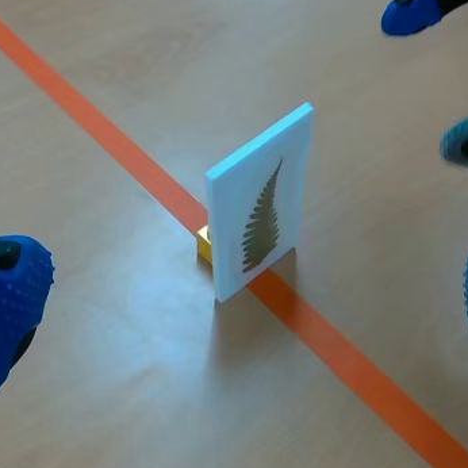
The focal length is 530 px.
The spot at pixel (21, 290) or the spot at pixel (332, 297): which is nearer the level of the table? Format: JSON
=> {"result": "spot at pixel (332, 297)"}
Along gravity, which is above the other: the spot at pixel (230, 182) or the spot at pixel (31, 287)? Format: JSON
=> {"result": "spot at pixel (31, 287)"}
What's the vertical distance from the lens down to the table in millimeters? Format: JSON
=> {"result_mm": 274}
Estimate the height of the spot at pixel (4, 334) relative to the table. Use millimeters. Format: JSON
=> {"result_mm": 184}
